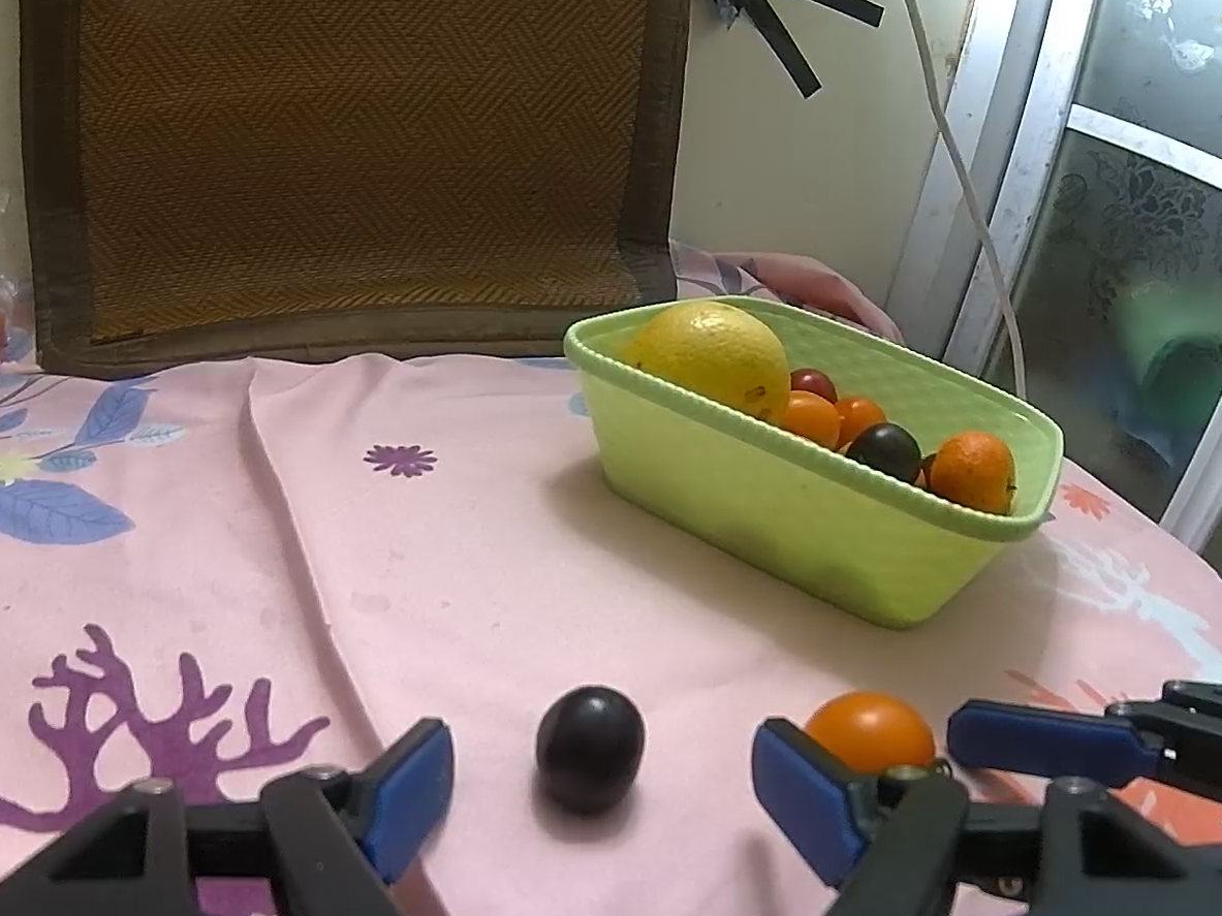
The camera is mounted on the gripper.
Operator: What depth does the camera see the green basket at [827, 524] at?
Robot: roughly 217 mm
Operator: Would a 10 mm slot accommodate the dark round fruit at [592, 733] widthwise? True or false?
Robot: false
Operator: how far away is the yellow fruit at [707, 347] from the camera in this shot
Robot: roughly 249 mm
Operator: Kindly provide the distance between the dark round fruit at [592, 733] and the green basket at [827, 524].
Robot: roughly 104 mm
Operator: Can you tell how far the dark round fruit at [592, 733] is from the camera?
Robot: roughly 149 mm
